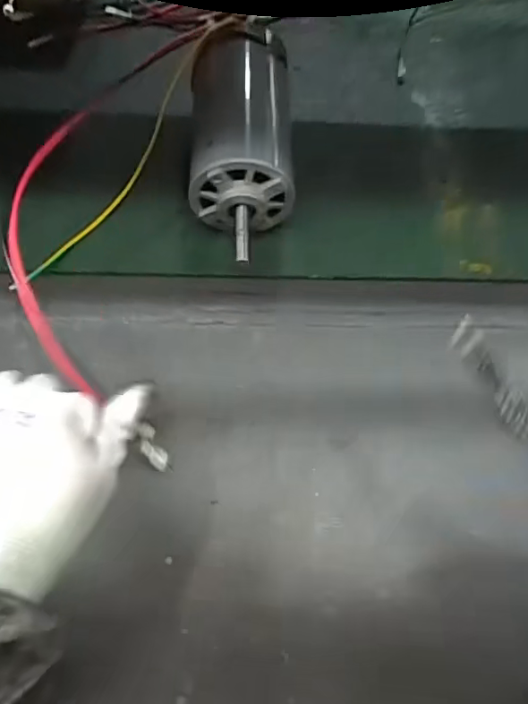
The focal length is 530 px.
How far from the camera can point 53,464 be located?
26.5 centimetres

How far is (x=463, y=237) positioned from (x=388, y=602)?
29.2 cm

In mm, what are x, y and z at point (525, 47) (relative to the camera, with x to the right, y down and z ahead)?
(272, -317, 554)

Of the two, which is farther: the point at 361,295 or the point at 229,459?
the point at 361,295

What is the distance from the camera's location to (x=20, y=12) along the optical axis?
0.529 metres

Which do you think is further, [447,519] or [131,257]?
[131,257]

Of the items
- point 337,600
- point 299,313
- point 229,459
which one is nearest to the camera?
point 337,600

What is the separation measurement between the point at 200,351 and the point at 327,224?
15.1cm

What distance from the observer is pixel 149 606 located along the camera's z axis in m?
0.333

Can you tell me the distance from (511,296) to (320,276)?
0.506 ft

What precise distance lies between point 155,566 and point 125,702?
0.246 feet

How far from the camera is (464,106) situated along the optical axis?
1.708 feet

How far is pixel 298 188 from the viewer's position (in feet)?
1.458

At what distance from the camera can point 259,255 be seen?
432 mm

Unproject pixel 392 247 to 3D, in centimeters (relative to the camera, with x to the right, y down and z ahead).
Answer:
(10.5, -8.5, 43.5)

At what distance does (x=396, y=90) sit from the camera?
0.524m

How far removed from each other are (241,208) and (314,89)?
0.652 feet

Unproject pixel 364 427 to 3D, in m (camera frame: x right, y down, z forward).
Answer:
(0.072, 0.054, 0.384)

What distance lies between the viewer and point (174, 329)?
0.402 m

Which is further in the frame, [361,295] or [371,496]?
[361,295]

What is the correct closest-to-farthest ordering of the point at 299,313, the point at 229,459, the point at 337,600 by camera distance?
the point at 337,600 < the point at 229,459 < the point at 299,313

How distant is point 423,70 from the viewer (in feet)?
1.750

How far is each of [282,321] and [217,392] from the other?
0.243 feet
